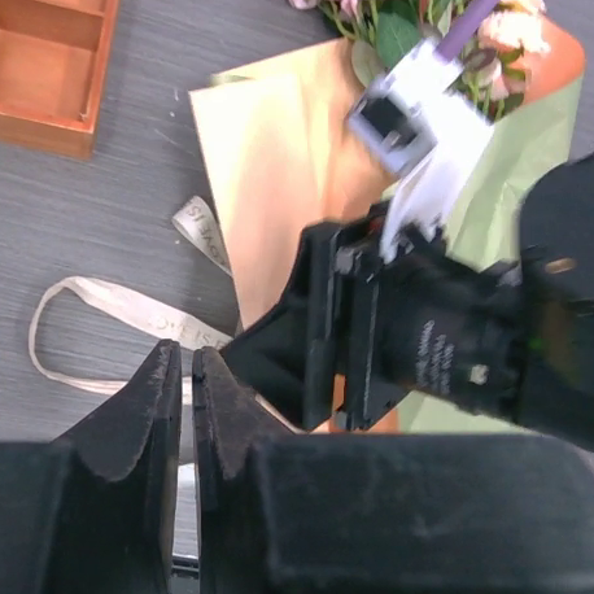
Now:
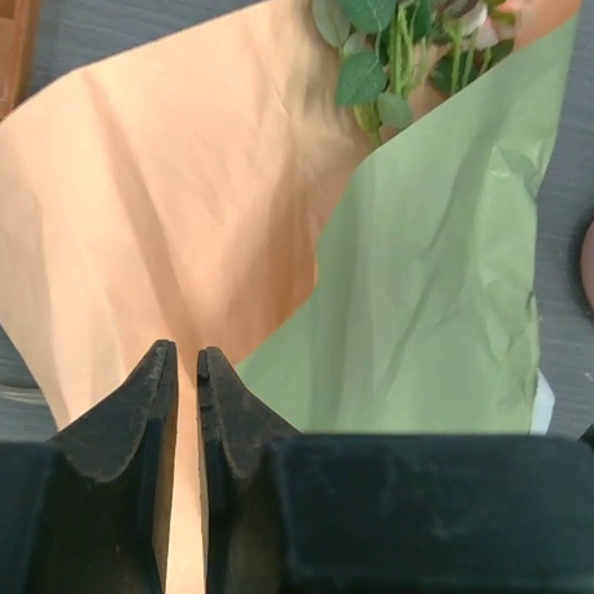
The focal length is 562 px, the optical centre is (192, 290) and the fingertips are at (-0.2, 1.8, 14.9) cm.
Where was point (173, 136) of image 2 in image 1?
[227, 160]
